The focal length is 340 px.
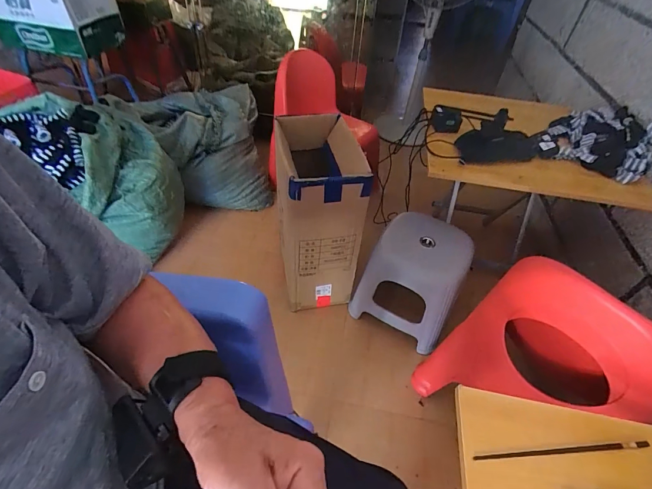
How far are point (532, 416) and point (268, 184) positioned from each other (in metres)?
1.344

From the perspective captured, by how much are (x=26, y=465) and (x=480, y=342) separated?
0.741 meters

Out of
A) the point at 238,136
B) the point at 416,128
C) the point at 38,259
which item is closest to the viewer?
the point at 38,259

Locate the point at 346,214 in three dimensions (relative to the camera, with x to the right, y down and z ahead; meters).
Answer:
(0.053, -0.078, 0.893)

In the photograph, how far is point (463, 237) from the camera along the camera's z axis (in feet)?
3.304

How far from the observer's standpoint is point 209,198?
1.570 meters

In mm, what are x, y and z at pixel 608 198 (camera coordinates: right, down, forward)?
(747, -122, 898)

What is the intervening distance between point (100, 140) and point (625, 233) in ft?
5.437

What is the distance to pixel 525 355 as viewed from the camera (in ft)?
2.282

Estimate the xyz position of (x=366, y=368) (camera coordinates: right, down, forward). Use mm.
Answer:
(125, 380, 1044)

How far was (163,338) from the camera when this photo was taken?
302 millimetres

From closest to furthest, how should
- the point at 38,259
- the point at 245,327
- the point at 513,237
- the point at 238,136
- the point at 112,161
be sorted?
the point at 38,259, the point at 245,327, the point at 112,161, the point at 513,237, the point at 238,136

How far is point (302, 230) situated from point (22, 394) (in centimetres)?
73.2

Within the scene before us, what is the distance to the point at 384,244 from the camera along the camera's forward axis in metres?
0.989

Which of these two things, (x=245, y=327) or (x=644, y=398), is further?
(x=644, y=398)

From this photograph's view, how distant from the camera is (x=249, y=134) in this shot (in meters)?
1.784

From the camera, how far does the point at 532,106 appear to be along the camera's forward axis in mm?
1311

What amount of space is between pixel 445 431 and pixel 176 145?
4.677 ft

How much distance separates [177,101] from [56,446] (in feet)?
6.432

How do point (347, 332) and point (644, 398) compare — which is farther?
point (347, 332)

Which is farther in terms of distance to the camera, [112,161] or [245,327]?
[112,161]

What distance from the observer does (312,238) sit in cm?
93.0

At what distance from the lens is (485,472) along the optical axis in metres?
0.415
